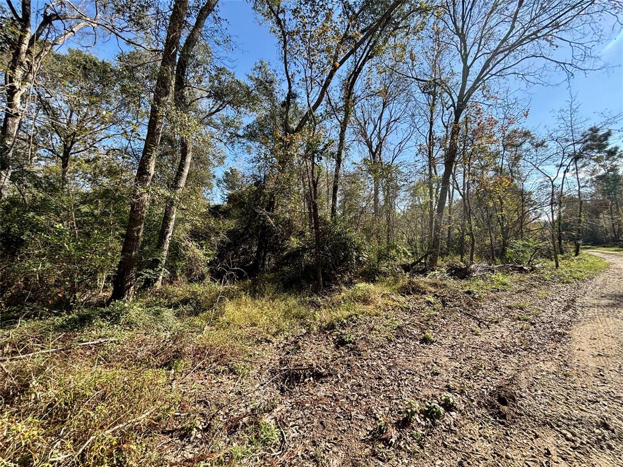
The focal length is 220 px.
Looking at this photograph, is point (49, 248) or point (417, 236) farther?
point (417, 236)

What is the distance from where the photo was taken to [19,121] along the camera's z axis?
3045mm

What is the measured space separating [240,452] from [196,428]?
585mm

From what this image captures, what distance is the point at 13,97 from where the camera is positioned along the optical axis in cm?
299

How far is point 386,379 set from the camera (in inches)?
122

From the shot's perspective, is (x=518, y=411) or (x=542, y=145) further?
(x=542, y=145)

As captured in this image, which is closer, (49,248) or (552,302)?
(49,248)

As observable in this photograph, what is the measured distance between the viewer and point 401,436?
2.24 m

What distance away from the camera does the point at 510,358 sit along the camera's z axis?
346 centimetres

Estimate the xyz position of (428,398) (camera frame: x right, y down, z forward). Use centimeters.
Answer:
(146, 206, 270)

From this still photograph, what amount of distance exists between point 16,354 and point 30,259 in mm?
2315

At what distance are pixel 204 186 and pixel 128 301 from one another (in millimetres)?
7498

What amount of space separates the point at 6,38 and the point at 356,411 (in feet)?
26.4

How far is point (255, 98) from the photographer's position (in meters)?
8.20

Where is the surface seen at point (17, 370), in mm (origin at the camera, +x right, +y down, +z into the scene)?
(-3061, 1428, 2250)

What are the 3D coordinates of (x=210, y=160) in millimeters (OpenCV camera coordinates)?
(-4915, -3528, 10492)

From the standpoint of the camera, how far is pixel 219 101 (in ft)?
27.0

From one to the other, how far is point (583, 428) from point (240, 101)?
10.4 m

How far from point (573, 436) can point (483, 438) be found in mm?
878

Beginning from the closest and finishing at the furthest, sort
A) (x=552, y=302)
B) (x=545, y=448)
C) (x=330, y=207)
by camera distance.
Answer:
(x=545, y=448) < (x=552, y=302) < (x=330, y=207)

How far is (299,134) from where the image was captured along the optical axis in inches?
249

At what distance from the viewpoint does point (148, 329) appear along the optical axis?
4.23 m

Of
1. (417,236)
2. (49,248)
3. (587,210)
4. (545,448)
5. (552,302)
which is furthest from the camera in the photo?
(587,210)
